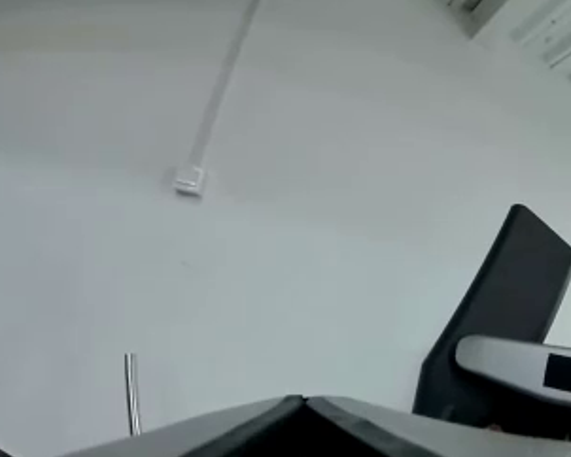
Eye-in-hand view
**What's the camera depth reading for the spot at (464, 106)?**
107.3cm

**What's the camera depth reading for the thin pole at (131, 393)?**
57.6cm

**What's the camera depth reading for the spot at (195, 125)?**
95.8cm

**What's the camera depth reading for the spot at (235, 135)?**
96.4cm

